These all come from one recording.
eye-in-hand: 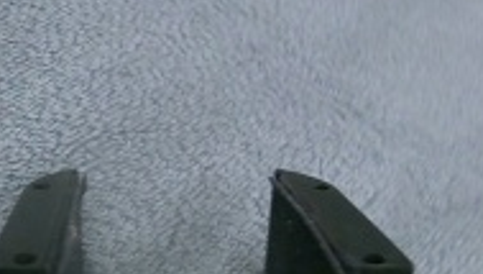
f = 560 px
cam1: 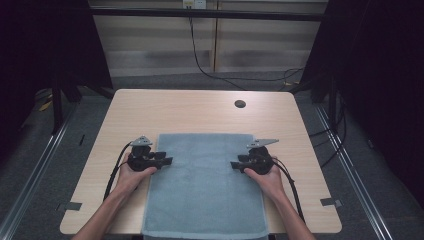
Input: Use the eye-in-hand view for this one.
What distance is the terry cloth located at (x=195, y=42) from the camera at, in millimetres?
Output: 155 mm
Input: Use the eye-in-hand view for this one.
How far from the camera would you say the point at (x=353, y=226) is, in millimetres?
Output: 85 mm
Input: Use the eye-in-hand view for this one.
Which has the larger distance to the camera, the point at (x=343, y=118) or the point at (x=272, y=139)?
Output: The point at (x=343, y=118)
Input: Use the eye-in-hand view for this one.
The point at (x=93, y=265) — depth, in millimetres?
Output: 93 mm
